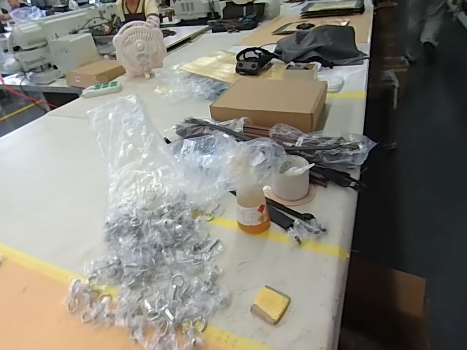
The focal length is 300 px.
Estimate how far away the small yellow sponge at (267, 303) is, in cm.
47.2
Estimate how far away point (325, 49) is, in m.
1.389
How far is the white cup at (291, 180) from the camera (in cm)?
68.2
